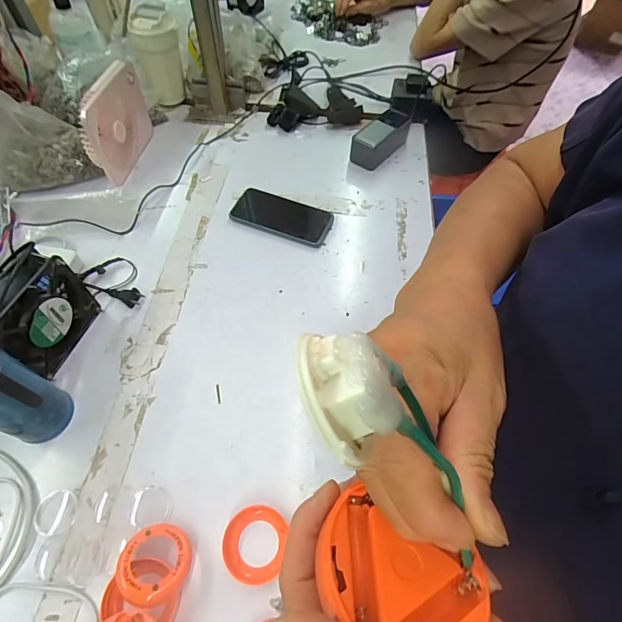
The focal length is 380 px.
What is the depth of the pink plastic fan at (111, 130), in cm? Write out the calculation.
Endpoints: (119, 60), (117, 186)
Physical span ≈ 21.1 cm
Apparent span = √((119 − 117)² + (186 − 60)²) = 126 px
Distance = focal length × physical span / apparent span = 380 × 21.1 / 126 = 63.6 cm
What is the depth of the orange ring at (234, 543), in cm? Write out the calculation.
Endpoints: (255, 504), (255, 585)
Physical span ≈ 8.2 cm
Apparent span = 585 − 504 = 81 px
Distance = focal length × physical span / apparent span = 380 × 8.2 / 81 = 38.5 cm
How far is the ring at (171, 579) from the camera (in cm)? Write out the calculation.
Endpoints: (153, 524), (153, 607)
Physical span ≈ 7.9 cm
Apparent span = 607 − 524 = 83 px
Distance = focal length × physical span / apparent span = 380 × 7.9 / 83 = 36.2 cm
